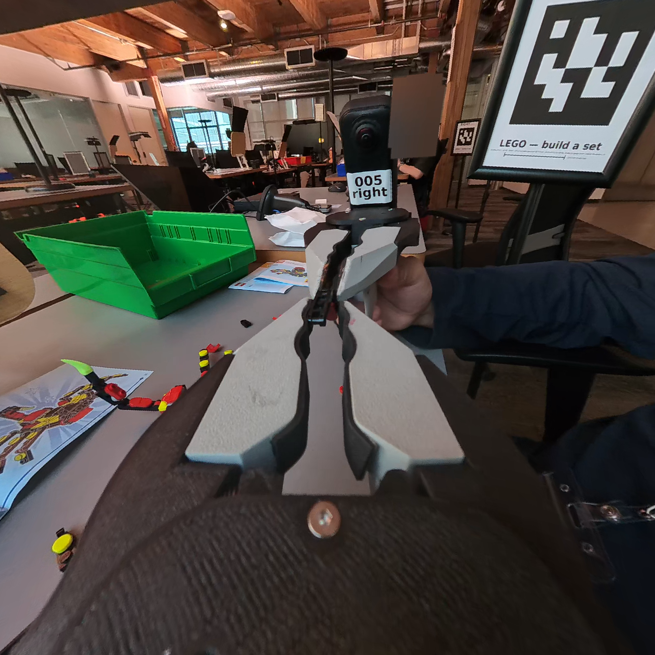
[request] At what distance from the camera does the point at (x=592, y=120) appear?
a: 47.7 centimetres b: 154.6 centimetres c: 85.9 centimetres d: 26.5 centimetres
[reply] a
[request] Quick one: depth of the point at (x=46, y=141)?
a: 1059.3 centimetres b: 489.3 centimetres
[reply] b
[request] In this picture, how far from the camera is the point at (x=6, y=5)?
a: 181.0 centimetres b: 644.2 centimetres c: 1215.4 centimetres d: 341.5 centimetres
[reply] d
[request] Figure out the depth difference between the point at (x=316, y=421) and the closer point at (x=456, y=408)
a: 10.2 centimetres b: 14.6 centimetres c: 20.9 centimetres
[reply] b
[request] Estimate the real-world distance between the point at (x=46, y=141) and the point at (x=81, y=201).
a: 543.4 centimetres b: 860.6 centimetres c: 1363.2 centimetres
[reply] a
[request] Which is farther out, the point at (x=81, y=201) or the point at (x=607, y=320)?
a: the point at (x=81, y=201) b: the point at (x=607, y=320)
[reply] a
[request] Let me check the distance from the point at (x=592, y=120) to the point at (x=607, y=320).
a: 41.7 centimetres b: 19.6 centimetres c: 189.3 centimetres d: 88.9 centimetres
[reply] a
